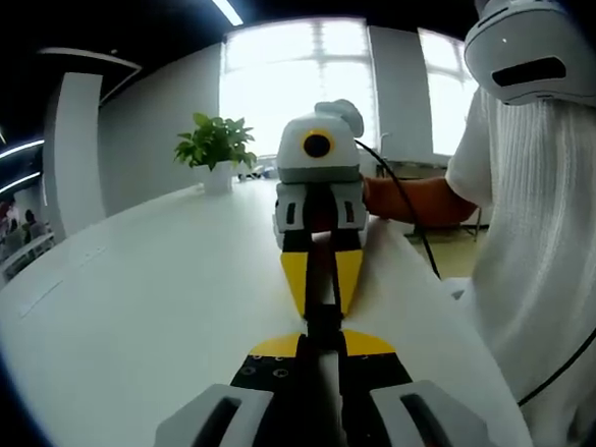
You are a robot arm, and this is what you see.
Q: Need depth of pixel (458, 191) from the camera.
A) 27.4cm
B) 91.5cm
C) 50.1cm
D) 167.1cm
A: A
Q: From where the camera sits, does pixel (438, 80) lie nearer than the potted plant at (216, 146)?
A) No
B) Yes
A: A
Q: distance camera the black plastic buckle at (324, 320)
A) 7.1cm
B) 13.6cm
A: B
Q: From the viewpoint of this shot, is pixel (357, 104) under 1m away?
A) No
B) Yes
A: A
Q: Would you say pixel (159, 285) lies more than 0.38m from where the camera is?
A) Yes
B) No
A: B
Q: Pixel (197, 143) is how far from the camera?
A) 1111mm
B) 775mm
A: B
